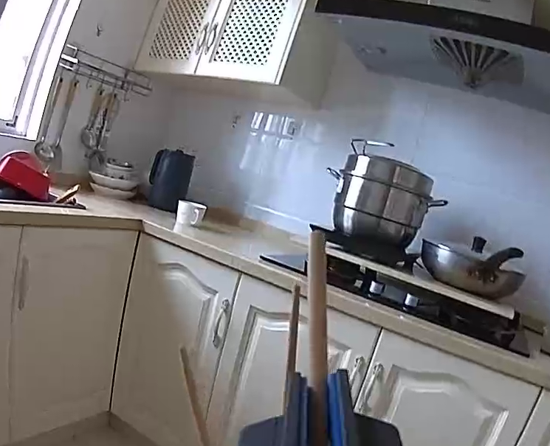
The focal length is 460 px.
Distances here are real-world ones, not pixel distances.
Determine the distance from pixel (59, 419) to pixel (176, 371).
43cm

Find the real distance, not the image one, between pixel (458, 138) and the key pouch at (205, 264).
I'd need a view that shows the key pouch, and this one doesn't.

